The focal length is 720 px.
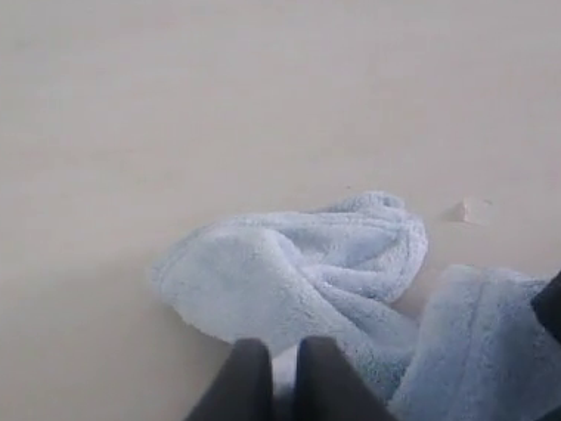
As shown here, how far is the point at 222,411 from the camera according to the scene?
0.292 feet

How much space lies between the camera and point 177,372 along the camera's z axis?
0.410m

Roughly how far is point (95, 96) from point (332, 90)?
0.546 feet

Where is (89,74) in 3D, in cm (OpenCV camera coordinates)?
(-13.6, -9.7, 52.4)

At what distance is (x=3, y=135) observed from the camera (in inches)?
19.61

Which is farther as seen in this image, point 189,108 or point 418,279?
point 189,108

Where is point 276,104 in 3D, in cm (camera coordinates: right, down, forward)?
(-0.3, -7.4, 50.6)

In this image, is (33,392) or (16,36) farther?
(16,36)

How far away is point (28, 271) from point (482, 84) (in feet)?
1.067

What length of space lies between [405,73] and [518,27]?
94mm

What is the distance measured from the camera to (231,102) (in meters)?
0.507

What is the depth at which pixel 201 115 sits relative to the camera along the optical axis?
0.502m

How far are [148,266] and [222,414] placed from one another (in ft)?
1.193

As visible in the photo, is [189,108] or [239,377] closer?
[239,377]

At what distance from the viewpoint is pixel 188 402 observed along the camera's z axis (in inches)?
15.80

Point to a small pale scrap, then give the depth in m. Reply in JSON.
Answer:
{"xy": [470, 210], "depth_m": 0.456}

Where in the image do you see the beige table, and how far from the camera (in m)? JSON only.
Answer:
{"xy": [36, 87], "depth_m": 0.519}

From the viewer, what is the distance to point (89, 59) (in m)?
0.530

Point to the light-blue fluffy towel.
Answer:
(315, 266)

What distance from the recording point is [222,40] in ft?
1.762
